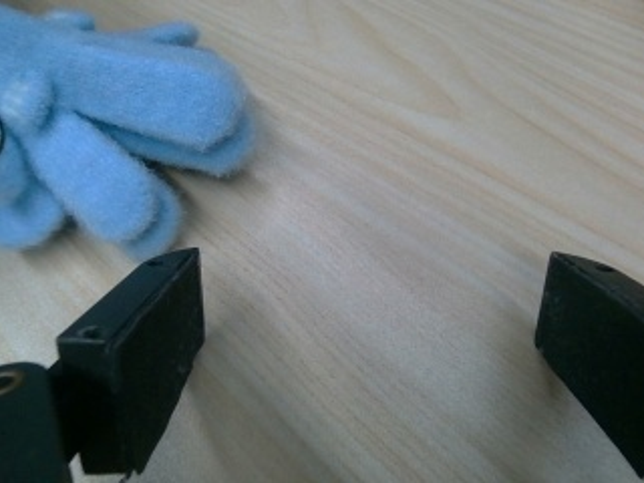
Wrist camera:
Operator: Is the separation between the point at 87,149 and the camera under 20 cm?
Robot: yep
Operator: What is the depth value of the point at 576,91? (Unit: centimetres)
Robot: I'd say 14.3 cm.
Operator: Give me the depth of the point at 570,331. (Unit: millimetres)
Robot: 80 mm, roughly.
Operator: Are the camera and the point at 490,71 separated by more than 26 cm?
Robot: nope
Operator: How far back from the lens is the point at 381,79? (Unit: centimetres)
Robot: Somewhere near 14.6 cm.
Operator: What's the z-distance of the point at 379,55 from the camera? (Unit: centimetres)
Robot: Maybe 15.2 cm.
